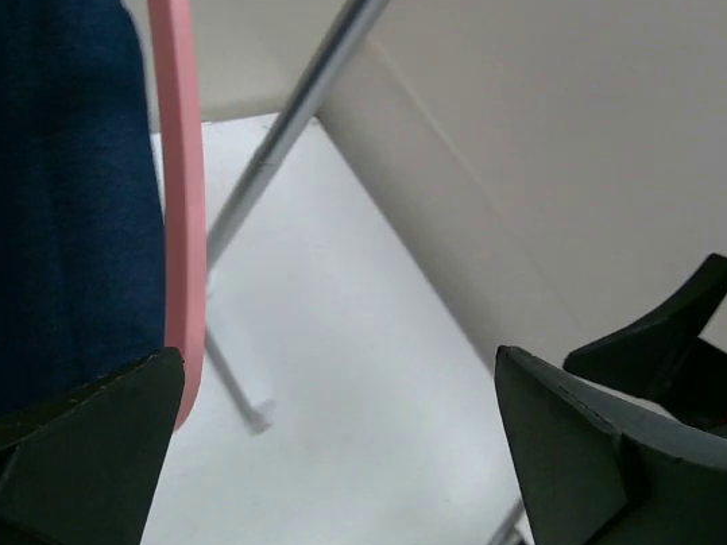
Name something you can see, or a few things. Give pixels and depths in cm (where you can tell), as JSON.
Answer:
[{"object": "hanger", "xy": [177, 171]}, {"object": "trousers", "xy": [30, 171]}, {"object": "slim metal pole", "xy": [304, 104], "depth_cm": 39.4}]

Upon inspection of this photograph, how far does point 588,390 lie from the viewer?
0.105 m

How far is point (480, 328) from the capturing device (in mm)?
905

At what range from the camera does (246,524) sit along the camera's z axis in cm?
53.1

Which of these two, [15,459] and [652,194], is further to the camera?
[652,194]

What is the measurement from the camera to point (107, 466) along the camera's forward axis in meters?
0.104

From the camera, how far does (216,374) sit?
59.1 cm

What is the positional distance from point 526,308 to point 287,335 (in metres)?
0.394

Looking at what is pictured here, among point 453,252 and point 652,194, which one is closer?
point 652,194

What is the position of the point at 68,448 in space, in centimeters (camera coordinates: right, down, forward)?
(-5.2, 3.1, 9.0)

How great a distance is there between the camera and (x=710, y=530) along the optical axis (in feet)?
0.194

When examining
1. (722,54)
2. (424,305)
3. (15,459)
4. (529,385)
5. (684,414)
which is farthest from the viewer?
(424,305)

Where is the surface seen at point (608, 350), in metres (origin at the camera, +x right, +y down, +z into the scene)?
(0.147, 0.047, 0.315)

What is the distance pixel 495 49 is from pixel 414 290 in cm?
36.7

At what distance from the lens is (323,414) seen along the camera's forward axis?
2.120 ft

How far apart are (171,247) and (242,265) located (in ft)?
1.799

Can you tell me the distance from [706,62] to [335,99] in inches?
22.01

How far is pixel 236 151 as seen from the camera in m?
0.768
